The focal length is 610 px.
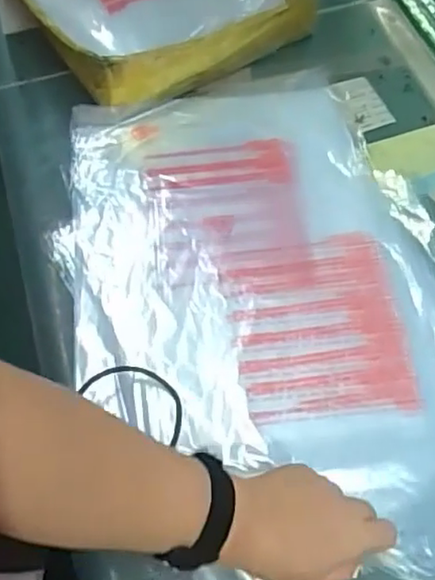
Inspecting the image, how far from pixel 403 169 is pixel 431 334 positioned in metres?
0.195

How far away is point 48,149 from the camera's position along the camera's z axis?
0.677m

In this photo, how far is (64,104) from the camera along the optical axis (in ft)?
2.271

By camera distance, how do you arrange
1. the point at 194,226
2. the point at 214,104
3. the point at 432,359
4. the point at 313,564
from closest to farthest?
the point at 313,564, the point at 432,359, the point at 194,226, the point at 214,104

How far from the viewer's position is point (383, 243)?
62.3 cm

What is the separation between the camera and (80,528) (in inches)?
14.36

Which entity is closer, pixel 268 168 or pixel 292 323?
pixel 292 323

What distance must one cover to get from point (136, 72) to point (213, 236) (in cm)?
19.3

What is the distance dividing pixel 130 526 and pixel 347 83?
54.8cm

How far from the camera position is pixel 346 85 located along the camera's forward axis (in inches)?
27.79

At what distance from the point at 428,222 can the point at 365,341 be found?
0.491 feet

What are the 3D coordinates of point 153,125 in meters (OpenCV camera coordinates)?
(-0.074, -0.192, 0.691)

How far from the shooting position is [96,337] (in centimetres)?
58.3

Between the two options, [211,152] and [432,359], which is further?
[211,152]

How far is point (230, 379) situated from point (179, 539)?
181 mm

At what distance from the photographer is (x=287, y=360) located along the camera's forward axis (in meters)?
0.579

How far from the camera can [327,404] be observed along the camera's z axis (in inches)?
22.15

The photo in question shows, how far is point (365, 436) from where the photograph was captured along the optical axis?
0.549 meters

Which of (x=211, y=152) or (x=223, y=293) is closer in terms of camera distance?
(x=223, y=293)

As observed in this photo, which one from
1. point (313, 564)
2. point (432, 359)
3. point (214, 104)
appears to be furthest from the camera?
point (214, 104)

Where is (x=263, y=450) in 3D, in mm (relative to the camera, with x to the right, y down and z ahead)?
(40, 134, 543)

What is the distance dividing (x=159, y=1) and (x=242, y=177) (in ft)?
0.940

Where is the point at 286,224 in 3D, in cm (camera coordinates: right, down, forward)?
(7.2, -7.0, 63.1)
